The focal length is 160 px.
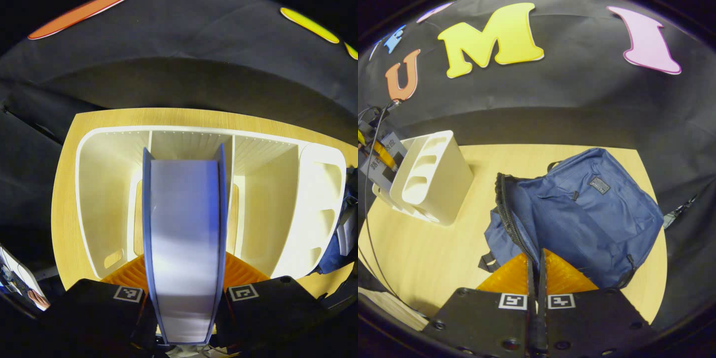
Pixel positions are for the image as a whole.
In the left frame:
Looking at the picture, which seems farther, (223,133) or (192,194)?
(223,133)

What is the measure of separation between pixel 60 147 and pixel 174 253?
74.6 cm

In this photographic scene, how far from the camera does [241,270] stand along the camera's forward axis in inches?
3.48

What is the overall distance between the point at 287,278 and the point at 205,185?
8.5 centimetres

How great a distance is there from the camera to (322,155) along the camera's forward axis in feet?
0.43

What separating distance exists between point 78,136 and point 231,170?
1.284ft

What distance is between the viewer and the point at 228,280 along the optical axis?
7.9 centimetres

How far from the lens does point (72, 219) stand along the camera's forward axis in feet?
0.98

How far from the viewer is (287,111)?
0.894 feet

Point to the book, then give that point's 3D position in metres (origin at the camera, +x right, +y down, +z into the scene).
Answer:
[183,239], at (0.002, 0.038, 0.083)

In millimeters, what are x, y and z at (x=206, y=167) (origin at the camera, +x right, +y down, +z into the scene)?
(16, -8, 92)

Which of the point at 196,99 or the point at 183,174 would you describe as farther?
the point at 196,99

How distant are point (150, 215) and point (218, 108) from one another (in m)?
0.34

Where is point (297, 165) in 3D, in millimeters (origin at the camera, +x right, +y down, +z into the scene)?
(132, -18, 141)

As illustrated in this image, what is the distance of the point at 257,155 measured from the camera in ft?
0.61

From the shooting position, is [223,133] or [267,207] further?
[267,207]

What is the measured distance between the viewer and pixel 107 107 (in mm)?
354

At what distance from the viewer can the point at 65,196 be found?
12.22 inches
